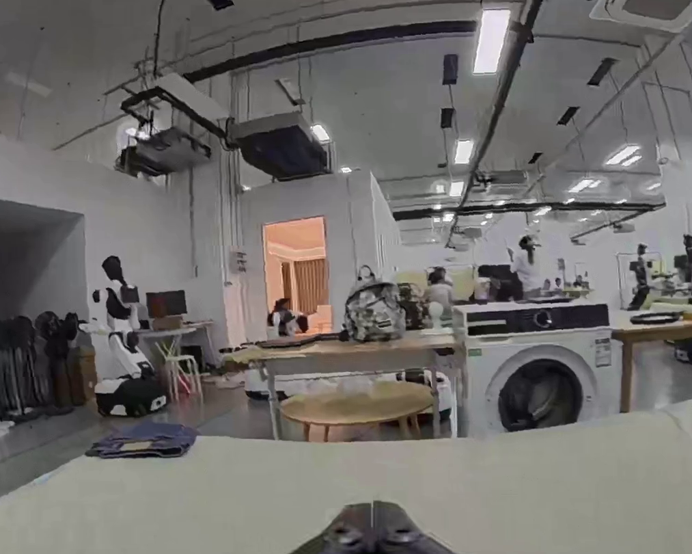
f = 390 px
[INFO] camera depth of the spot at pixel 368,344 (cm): 159
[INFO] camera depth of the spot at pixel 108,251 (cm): 469
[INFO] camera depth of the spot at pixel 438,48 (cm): 617
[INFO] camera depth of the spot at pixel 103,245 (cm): 462
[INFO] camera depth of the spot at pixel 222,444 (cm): 93
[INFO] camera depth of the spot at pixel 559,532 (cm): 42
